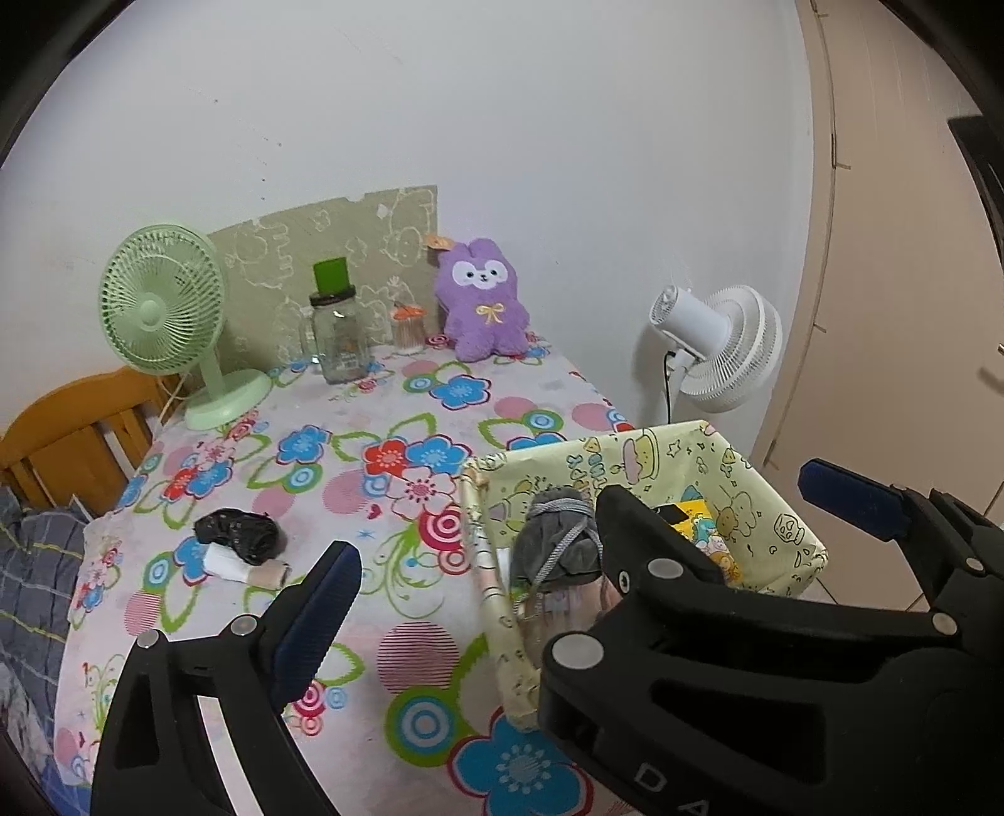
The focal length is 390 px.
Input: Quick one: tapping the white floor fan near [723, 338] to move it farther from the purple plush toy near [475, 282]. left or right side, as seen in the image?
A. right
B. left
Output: B
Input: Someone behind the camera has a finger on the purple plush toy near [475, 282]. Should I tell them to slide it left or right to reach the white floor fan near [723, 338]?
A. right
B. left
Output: A
